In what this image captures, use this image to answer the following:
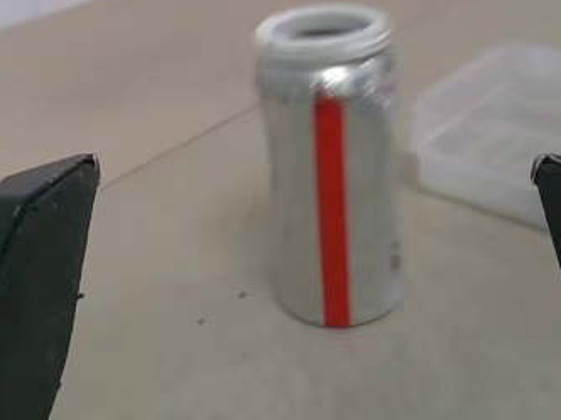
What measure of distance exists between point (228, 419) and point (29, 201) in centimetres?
16.4

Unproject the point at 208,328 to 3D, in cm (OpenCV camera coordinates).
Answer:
(-2.8, 4.5, 26.4)

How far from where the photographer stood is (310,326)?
26.0cm

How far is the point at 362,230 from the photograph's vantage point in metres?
0.244

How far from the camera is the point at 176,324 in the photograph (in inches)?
10.54

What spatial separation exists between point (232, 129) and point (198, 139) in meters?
0.023

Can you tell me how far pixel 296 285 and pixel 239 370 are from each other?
0.129 feet

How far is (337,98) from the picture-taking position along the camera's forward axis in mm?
219

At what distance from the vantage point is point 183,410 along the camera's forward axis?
229 mm

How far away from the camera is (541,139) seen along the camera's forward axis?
0.361 metres

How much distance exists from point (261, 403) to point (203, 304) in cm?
5.9

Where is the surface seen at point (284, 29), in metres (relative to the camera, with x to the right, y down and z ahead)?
(0.002, -0.066, 0.234)

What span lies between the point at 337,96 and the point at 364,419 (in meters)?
0.105

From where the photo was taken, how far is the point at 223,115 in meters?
0.443

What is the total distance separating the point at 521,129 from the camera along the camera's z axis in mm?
372

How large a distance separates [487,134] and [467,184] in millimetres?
73

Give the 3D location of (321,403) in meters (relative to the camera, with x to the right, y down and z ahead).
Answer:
(0.014, 0.064, 0.227)

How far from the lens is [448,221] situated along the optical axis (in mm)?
307
